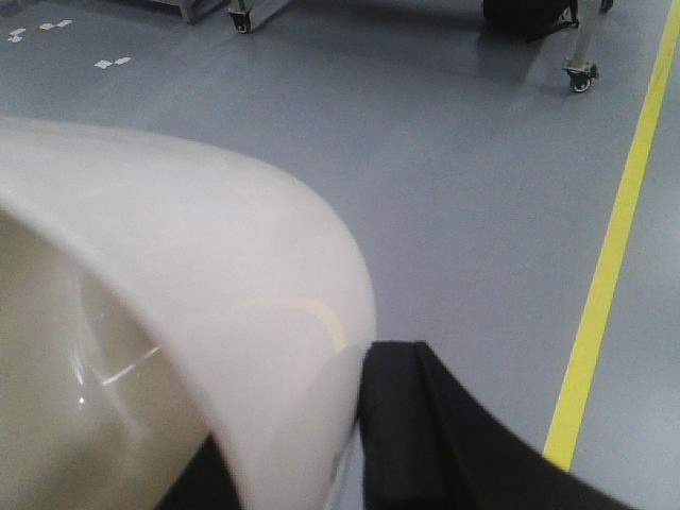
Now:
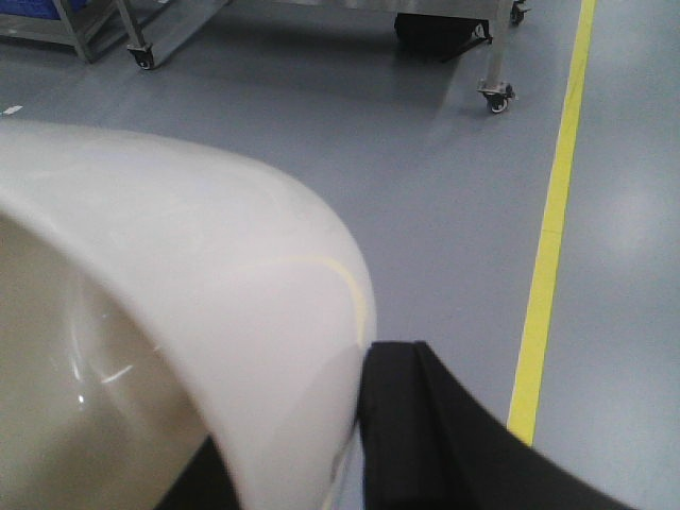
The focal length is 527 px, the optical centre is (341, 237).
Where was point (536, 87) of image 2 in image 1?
[621, 71]
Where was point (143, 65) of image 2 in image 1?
[241, 28]
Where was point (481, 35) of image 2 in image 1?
[568, 19]
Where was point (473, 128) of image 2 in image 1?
[552, 105]
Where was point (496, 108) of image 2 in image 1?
[579, 88]
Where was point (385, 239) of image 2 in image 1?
[455, 201]
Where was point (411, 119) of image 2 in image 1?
[491, 93]
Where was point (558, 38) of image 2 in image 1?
[648, 26]
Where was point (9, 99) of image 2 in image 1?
[118, 52]
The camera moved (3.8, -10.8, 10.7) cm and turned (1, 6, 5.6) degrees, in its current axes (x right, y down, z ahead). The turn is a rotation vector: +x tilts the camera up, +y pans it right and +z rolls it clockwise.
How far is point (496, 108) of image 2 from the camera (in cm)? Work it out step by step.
In image 1: (579, 88)
Lens distortion: small
With the camera's turn undone = (579, 88) rotated by (-1, -6, -5.6) degrees = (500, 85)
Parallax in y = 85 - 108 = -23 px
Pixels from centre = 85 - 237 = -152 px
Depth = (focal length * move down - pixels from centre * move ahead) / parallax = (527 * (-10.8) - (-152) * 10.7) / (-23) = (-5691.6 - (-1626.4)) / (-23) = -4065.2 / (-23) = 176.7 cm
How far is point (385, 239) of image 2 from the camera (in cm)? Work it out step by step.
In image 1: (455, 201)
Lens distortion: small
With the camera's turn undone = (455, 201) rotated by (-1, -6, -5.6) degrees = (395, 203)
Parallax in y = 203 - 239 = -36 px
Pixels from centre = 203 - 237 = -34 px
Depth = (focal length * move down - pixels from centre * move ahead) / parallax = (527 * (-10.8) - (-34) * 10.7) / (-36) = (-5691.6 - (-363.8)) / (-36) = -5327.8 / (-36) = 148.0 cm
